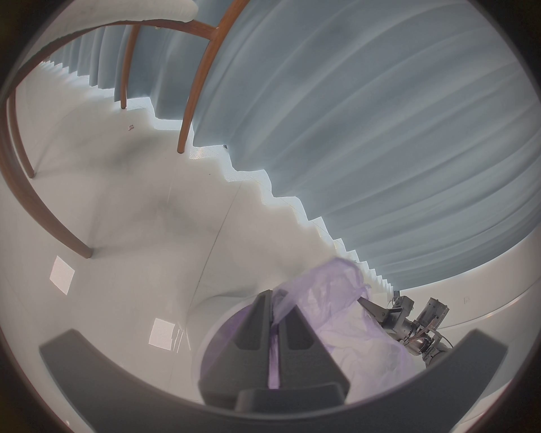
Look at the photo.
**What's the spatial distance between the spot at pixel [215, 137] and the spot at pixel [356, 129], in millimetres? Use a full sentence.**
The distance separating the spot at pixel [215, 137] and the spot at pixel [356, 129] is roughly 464 mm.

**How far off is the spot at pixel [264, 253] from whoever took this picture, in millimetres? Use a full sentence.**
The range from the camera to the spot at pixel [264, 253] is 521 mm.

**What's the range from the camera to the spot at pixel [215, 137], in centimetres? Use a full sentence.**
In this image, the depth of the spot at pixel [215, 137] is roughly 46.9 cm.

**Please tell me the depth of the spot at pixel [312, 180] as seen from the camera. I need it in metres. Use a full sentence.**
The camera is separated from the spot at pixel [312, 180] by 0.547 m.

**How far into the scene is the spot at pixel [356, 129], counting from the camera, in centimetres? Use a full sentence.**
The camera is separated from the spot at pixel [356, 129] by 33.5 cm.

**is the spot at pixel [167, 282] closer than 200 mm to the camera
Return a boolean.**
false

